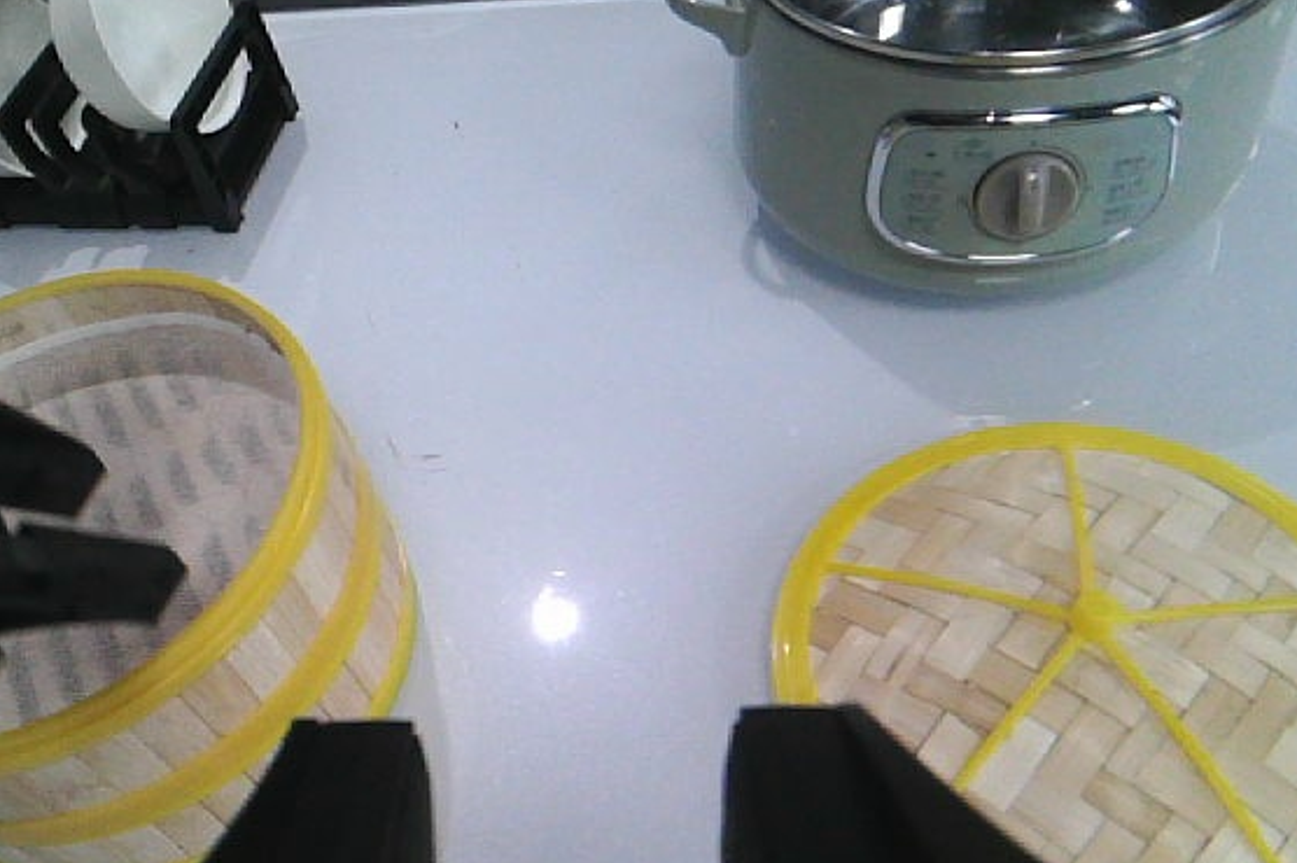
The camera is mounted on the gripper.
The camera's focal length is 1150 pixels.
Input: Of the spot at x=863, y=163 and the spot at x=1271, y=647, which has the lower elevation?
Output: The spot at x=1271, y=647
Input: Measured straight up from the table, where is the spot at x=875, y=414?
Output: 0.0cm
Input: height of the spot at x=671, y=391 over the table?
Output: 0.0cm
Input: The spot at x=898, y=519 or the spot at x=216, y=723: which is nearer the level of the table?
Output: The spot at x=898, y=519
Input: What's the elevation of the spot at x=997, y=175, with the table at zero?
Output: 9.8cm
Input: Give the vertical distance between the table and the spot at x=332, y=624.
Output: 7.4cm
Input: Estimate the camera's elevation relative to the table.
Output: 42.7cm
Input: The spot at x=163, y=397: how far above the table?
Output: 9.2cm
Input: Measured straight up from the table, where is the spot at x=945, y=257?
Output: 5.3cm
